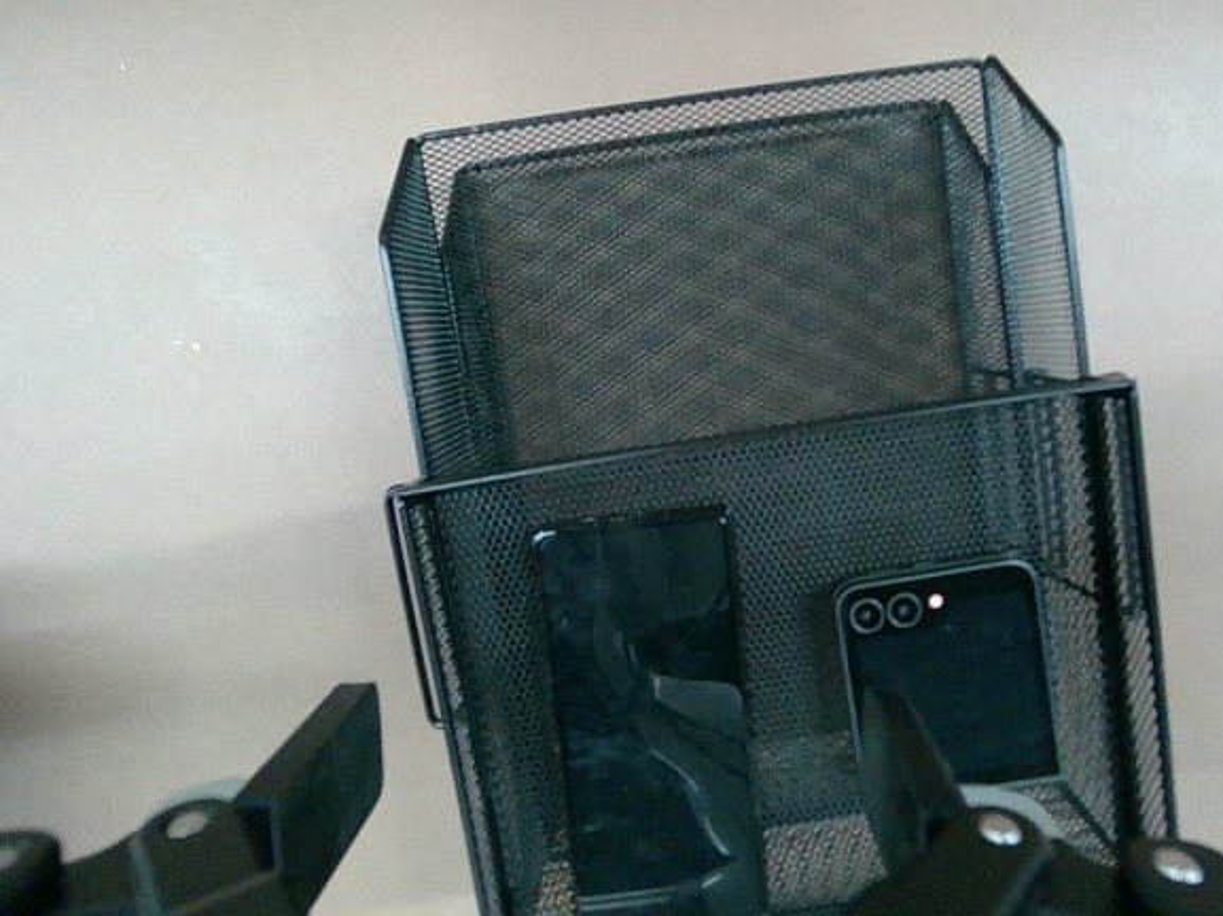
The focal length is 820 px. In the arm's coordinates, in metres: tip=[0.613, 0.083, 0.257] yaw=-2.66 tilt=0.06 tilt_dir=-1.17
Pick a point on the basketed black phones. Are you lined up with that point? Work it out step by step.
Basketed black phones: at (639, 713)
Going straight down, the gripper lands at: (647, 560)
Gap right in the image ≈ -0.005 m
Gap up in the image ≈ -0.056 m
Image right, in the arm's axes = (cos(yaw), sin(yaw)) = (cos(-2.66), sin(-2.66)) = (-0.886, -0.463)
Image up, in the arm's axes = (-sin(yaw), cos(yaw)) = (0.463, -0.886)
Move = gap right * image right + gap up * image up = -0.005 * (-0.886, -0.463) + (-0.056) * (0.463, -0.886) = (-0.021, 0.052) m
Target = tip + move = (0.613, 0.083) + (-0.021, 0.052) = (0.592, 0.135) m
Length of the move = sqrt((-0.021)^2 + 0.052^2) = 0.056 m
Lined up (within 0.02 m)? 0.056 >= 0.02, so no
